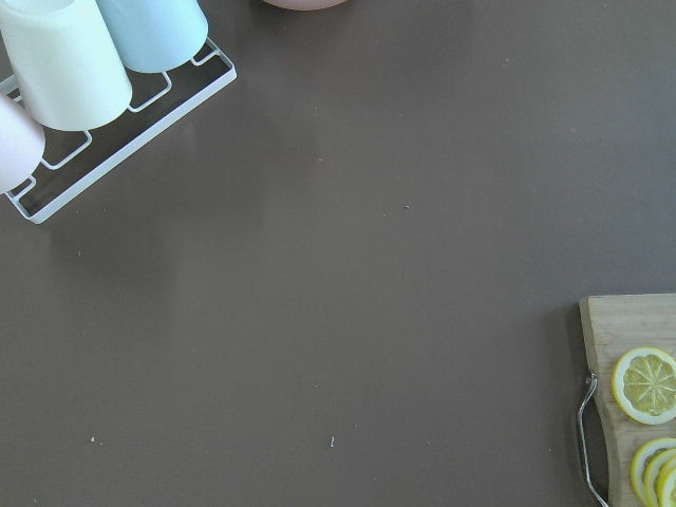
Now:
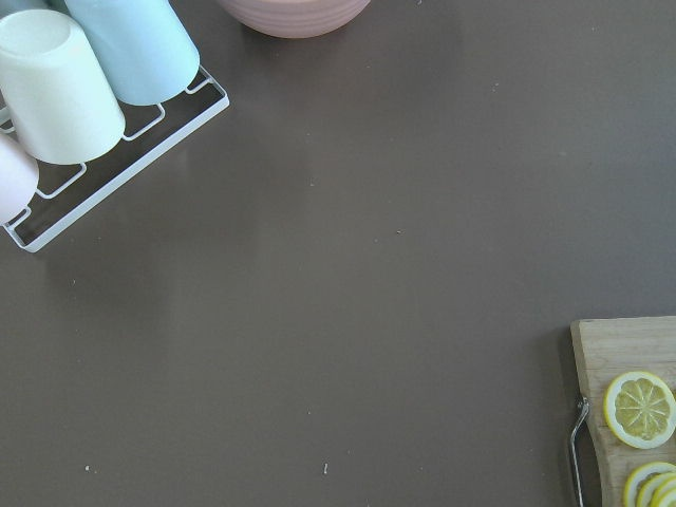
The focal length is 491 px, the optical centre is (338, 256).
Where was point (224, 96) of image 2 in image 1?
[231, 69]
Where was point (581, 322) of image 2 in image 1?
[590, 298]
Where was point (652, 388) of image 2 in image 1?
[660, 364]
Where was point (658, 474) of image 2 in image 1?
[666, 450]
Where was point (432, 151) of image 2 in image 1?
[441, 126]
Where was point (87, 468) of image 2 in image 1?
[92, 439]
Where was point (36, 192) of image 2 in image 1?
[41, 162]
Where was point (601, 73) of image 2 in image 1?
[612, 50]
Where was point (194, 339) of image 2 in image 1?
[201, 312]
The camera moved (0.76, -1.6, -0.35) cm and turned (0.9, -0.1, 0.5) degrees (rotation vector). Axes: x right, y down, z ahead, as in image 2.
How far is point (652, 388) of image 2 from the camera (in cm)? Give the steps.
Match in image 1: (660, 364)
Lens distortion: small
Corrected for the turn = (660, 364) rotated by (-0.9, 0.1, -0.5) degrees = (663, 369)
Shift in y = 369 − 388 = -19 px
Pixels from centre = 369 − 256 = 113 px
Depth = (focal length × move down − pixels from centre × move ahead) / shift = (491 × (-1.6) − 113 × (-0.35)) / (-19) = (-785.6 − (-39.55)) / (-19) = -746.05 / (-19) = 39.3 cm
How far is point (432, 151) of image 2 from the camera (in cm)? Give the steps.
Match in image 1: (441, 126)
Lens distortion: small
Corrected for the turn = (441, 126) rotated by (-0.9, 0.1, -0.5) degrees = (440, 133)
Shift in y = 133 − 151 = -18 px
Pixels from centre = 133 − 256 = -123 px
Depth = (focal length × move down − pixels from centre × move ahead) / shift = (491 × (-1.6) − (-123) × (-0.35)) / (-18) = (-785.6 − 43.05) / (-18) = -828.65 / (-18) = 46.0 cm
